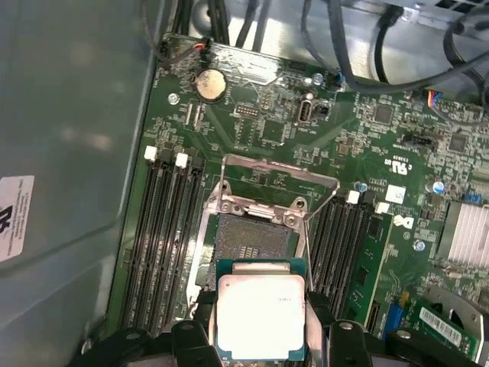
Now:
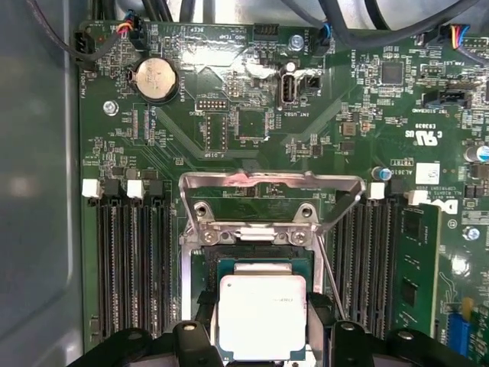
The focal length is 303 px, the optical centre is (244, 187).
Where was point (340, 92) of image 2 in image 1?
[342, 121]
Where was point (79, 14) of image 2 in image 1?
[164, 26]
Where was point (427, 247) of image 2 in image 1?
[380, 243]
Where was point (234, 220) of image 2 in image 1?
[246, 197]
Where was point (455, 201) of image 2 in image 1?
[412, 219]
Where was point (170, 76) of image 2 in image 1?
[222, 85]
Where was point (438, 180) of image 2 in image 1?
[402, 201]
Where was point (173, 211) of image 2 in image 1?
[203, 183]
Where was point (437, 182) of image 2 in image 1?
[401, 202]
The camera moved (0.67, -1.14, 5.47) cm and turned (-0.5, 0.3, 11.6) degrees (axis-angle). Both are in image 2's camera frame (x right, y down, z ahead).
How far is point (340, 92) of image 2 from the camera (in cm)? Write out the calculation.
In image 1: (342, 121)
Lens distortion: small
Without the rotation = (342, 121) rotated by (0.5, -0.3, -11.6) degrees = (325, 100)
Disparity in x = 325 - 340 = -15 px
Pixels from centre = 325 - 244 = 81 px
Depth = (focal length * move right - pixels from centre * move ahead) / disparity = (303 * 0.67 - 81 * 5.47) / (-15) = (203.01 - 443.07) / (-15) = -240.06 / (-15) = 16.0 cm
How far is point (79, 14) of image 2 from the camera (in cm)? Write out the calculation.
In image 1: (164, 26)
Lens distortion: small
Without the rotation = (164, 26) rotated by (0.5, -0.3, -11.6) degrees = (131, 42)
Disparity in x = 131 - 79 = 52 px
Pixels from centre = 131 - 244 = -113 px
Depth = (focal length * move right - pixels from centre * move ahead) / disparity = (303 * 0.67 - (-113) * 5.47) / 52 = (203.01 - (-618.11)) / 52 = 821.12 / 52 = 15.8 cm
